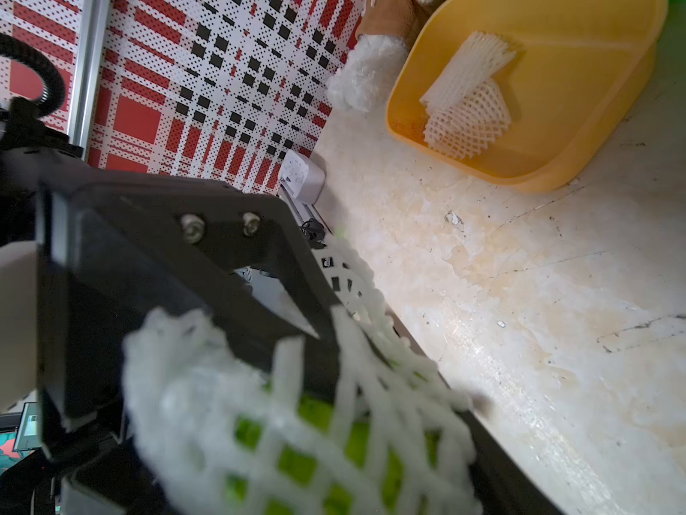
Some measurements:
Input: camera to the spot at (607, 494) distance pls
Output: Roughly 0.228 metres from the viewpoint.
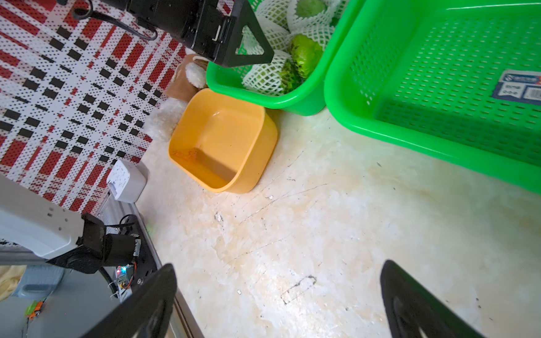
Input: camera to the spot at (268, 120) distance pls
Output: Roughly 0.333 metres from the viewpoint.
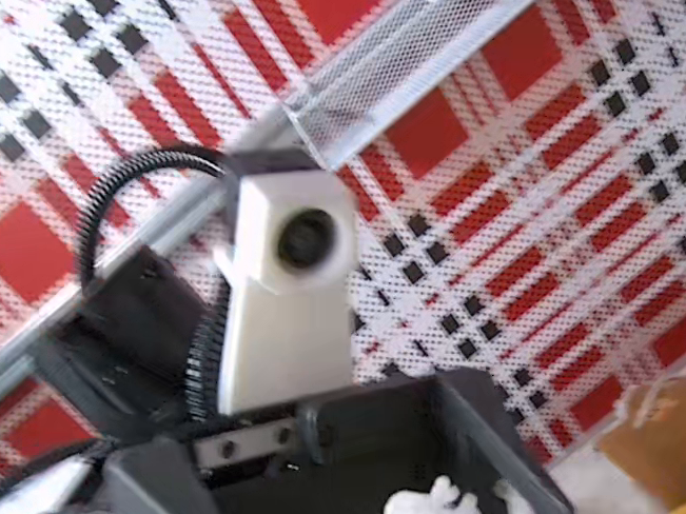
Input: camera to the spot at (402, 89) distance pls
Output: Roughly 0.631 metres from the viewpoint.
